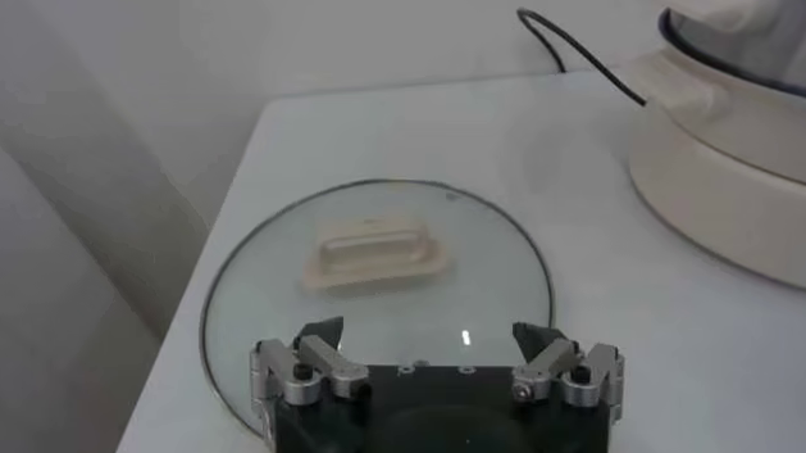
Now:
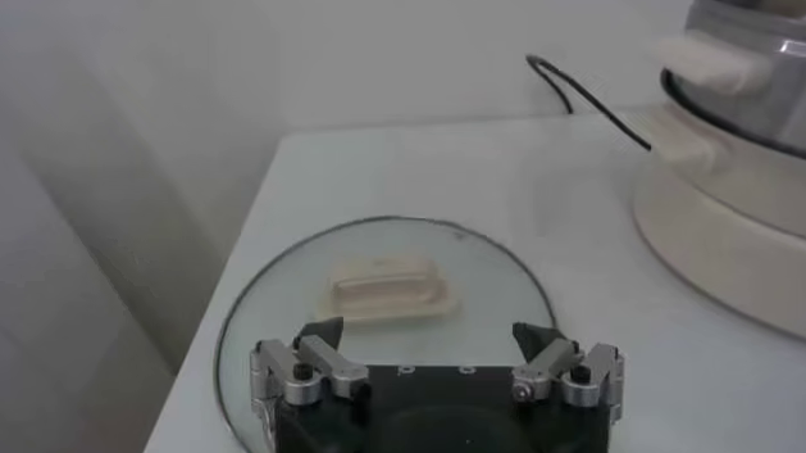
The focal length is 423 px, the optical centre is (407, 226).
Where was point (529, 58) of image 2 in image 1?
[520, 11]
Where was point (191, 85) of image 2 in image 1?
[166, 48]
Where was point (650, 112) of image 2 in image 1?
[647, 60]
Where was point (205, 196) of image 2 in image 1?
[188, 168]
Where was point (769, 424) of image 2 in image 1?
[764, 371]
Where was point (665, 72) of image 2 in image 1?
[664, 15]
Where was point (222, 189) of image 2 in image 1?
[205, 159]
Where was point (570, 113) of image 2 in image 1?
[563, 71]
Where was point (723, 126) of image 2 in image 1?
[723, 69]
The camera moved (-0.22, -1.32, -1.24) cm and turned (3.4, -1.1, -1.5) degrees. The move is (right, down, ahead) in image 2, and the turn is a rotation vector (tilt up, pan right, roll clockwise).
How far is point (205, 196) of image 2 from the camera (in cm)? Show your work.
Same point in image 1: (188, 168)
Lens distortion: small
Without the rotation = (188, 168) rotated by (-3.4, 1.1, 1.5) degrees = (201, 188)
Shift in y = 188 - 196 = -8 px, too small to triangulate
Estimated depth: about 71.2 cm
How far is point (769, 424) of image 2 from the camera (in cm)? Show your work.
Same point in image 1: (764, 371)
Lens distortion: small
Without the rotation = (764, 371) rotated by (-3.4, 1.1, 1.5) degrees = (782, 412)
Shift in x = 782 - 769 = 13 px
Pixels from centre = 782 - 407 = 375 px
Depth = (focal length * move right - pixels from centre * move ahead) / shift = (423 * (-0.22) - 375 * (-1.24)) / 13 = (-93.06 - (-465)) / 13 = 371.94 / 13 = 28.6 cm
